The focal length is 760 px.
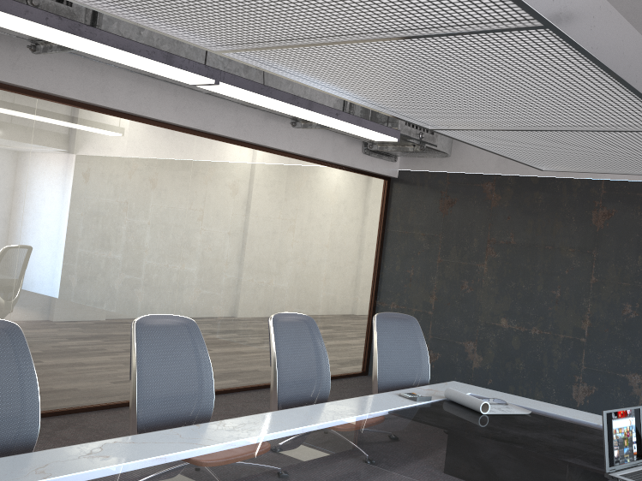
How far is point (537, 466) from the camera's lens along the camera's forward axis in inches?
130

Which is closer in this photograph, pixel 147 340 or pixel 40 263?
pixel 147 340

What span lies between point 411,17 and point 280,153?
550 centimetres

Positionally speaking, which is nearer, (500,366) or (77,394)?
(77,394)

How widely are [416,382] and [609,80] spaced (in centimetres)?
296

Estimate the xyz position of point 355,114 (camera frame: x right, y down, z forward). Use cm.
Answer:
(31, -115, 687)

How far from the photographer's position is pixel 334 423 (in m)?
3.69

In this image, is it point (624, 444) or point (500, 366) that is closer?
point (624, 444)

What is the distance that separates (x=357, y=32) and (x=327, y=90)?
3.22 feet

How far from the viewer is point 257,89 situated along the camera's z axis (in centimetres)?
473

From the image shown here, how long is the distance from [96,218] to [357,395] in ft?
11.2

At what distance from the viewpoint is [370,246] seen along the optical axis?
9.14m

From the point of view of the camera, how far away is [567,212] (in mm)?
7897

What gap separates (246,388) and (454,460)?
459cm

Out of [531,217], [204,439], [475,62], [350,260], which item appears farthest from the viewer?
[350,260]

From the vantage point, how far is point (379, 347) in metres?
5.01

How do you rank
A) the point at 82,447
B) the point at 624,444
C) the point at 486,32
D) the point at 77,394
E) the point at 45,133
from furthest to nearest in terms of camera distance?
the point at 77,394 > the point at 45,133 > the point at 624,444 > the point at 82,447 > the point at 486,32

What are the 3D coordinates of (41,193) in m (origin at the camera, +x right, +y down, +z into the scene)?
(-2.08, -0.35, 5.72)

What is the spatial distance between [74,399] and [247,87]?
304 centimetres

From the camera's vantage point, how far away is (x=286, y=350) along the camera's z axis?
4291 millimetres

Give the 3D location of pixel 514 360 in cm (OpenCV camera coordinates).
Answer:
(208, 129, 815)

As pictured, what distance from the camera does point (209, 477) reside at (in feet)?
8.90

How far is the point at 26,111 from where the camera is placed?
18.2 feet
